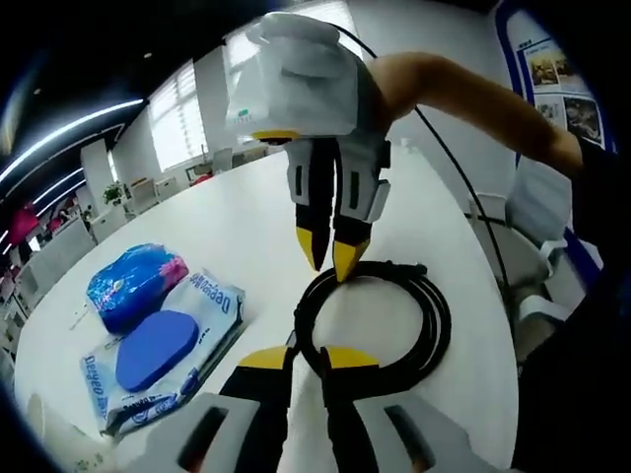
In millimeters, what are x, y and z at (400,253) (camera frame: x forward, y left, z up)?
(236, -106, -5)

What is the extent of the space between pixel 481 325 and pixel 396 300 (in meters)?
0.09

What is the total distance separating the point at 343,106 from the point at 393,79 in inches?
2.48

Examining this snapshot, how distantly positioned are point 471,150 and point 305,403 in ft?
7.26

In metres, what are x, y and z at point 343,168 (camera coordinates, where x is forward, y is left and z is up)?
(0.133, -0.021, 0.054)

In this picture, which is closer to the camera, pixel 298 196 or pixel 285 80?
pixel 285 80

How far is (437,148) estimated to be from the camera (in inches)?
60.94

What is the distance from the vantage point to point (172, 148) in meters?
2.91

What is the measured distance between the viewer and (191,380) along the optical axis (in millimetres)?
117

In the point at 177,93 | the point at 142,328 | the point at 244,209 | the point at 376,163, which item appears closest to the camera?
the point at 376,163

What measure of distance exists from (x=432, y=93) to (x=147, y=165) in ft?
17.40

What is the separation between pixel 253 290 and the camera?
0.709 feet

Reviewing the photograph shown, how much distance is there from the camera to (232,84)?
1.90 metres

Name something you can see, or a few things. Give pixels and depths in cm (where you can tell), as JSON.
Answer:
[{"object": "white round table", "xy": [228, 228], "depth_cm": 37.2}, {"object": "coiled black cable", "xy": [436, 317]}, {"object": "chair", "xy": [532, 257]}]

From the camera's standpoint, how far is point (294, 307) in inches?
7.40

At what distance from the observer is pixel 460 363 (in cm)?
11.0

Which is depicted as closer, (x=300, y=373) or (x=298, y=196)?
(x=300, y=373)

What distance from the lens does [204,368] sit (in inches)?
5.12
